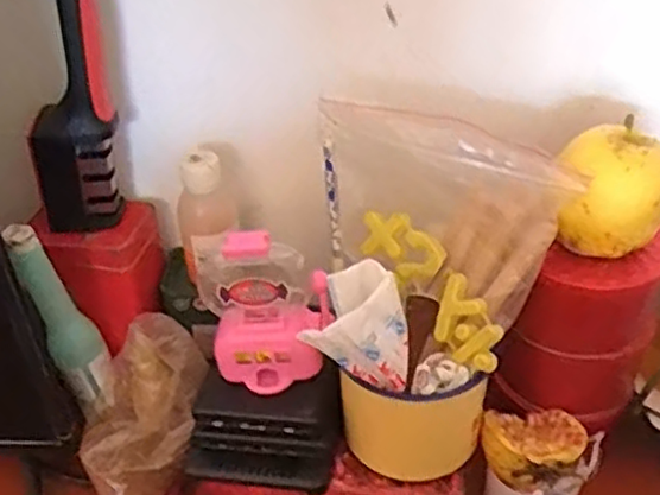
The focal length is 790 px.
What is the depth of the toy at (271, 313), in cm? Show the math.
Opposite edges: (263, 230), (263, 396)
Physical size ≈ 11.3 cm
Size in pixels = 396 - 230 = 166 px
Distance from the camera = focal length * physical size / size in pixels = 790 * 11.3 / 166 = 53.8 cm
